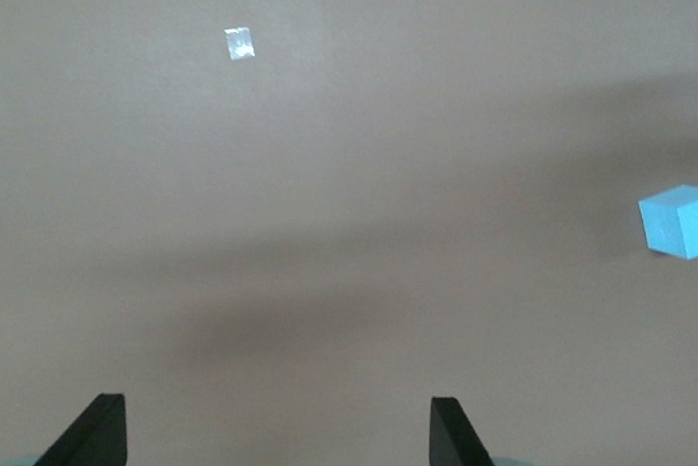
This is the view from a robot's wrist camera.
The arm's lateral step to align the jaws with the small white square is 66 mm to the left.
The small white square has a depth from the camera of 526 mm.
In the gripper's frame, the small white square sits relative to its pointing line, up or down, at 206 mm up.
